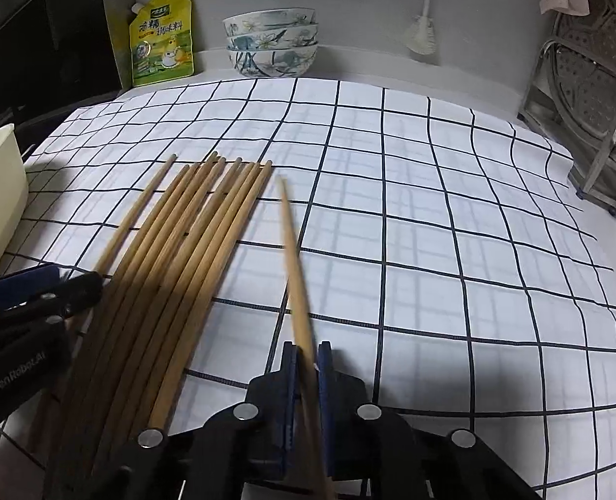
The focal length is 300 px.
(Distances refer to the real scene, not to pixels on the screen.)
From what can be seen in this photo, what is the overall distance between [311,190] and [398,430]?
0.533 feet

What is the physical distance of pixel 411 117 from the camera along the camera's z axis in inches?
10.72

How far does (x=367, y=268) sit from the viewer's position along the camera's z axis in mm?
158

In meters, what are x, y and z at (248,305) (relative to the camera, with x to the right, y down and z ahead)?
(-0.028, 0.026, 0.142)

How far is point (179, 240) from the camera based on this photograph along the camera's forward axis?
0.550 ft

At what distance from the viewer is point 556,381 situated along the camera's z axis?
11.0 centimetres

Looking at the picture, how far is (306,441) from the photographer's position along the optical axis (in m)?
0.100

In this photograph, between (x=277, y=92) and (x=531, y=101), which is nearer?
(x=277, y=92)

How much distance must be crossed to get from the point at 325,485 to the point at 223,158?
0.221m

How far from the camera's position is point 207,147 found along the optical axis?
241mm

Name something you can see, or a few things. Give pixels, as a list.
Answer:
- yellow-green pouch (162, 38)

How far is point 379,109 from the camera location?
27.8 cm

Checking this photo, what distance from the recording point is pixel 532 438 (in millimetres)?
93

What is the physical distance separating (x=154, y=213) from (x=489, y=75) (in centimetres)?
49.5

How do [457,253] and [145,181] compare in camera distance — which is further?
[145,181]

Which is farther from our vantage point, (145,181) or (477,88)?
(477,88)

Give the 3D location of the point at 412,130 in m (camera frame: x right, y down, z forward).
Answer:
(0.101, -0.120, 0.269)

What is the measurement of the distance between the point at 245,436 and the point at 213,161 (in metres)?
0.206
